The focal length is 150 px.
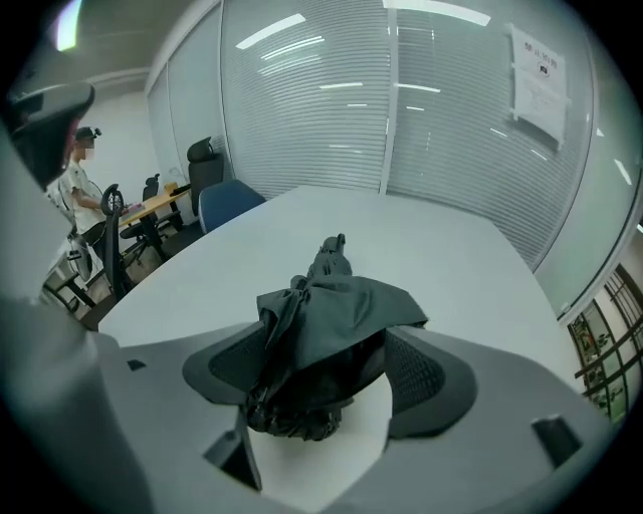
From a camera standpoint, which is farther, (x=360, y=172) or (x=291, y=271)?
(x=360, y=172)

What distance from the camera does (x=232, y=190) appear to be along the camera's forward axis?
764 mm

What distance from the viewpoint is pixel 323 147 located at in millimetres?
625

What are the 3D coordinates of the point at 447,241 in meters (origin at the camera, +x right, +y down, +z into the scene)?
(0.341, -0.035, 0.349)

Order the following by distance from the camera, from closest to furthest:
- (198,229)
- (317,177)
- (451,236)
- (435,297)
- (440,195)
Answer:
(435,297)
(451,236)
(440,195)
(317,177)
(198,229)

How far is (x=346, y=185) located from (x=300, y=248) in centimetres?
49.6

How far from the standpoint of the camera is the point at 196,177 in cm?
91.3

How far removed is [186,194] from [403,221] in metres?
1.77

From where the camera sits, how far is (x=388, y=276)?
271 millimetres

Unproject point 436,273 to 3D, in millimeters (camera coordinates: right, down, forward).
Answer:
(232, 40, 269)

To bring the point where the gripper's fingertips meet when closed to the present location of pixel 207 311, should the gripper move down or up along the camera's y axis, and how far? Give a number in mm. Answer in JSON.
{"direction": "down", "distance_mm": 48}

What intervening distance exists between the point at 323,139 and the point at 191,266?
0.71 m

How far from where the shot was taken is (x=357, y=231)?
0.39 meters

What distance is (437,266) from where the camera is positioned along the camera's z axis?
0.928 feet

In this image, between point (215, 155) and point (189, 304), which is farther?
point (215, 155)

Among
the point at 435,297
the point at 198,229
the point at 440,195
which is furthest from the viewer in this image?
the point at 198,229

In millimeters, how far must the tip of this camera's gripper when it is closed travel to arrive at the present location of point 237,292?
209

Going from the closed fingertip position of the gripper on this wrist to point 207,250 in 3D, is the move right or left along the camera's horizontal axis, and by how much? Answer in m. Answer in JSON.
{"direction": "left", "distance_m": 0.306}

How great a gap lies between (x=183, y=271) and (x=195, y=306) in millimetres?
139

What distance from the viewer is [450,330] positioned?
17.9cm

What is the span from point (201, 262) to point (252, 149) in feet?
2.63

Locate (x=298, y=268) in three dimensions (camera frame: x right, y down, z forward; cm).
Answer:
(-4.7, 2.8, 29.4)

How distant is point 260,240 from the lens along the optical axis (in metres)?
0.38

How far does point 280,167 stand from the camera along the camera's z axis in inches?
30.36

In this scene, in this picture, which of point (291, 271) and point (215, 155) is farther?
point (215, 155)

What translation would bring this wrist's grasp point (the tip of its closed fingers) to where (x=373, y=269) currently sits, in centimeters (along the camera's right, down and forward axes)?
(10.4, -2.3, 18.0)

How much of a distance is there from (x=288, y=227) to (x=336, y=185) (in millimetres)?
421
